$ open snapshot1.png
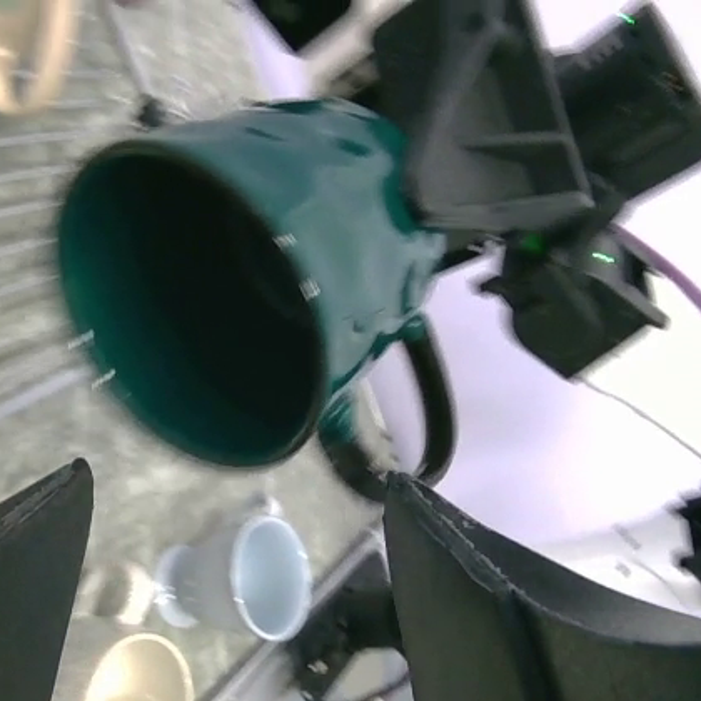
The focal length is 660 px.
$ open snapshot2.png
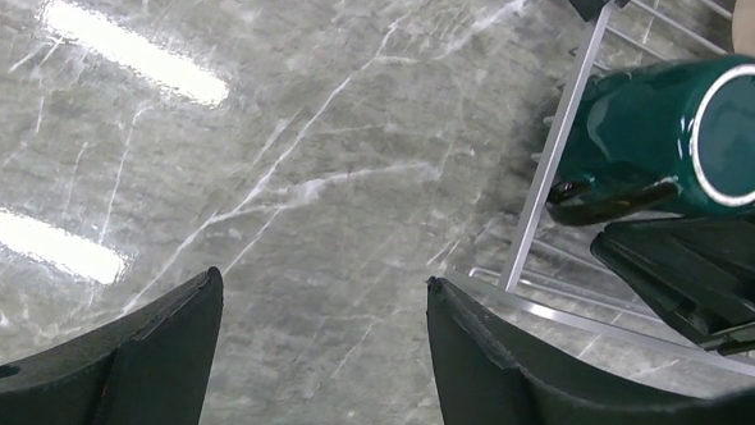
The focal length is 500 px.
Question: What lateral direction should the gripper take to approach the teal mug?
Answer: Right.

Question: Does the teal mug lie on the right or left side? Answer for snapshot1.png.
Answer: Left.

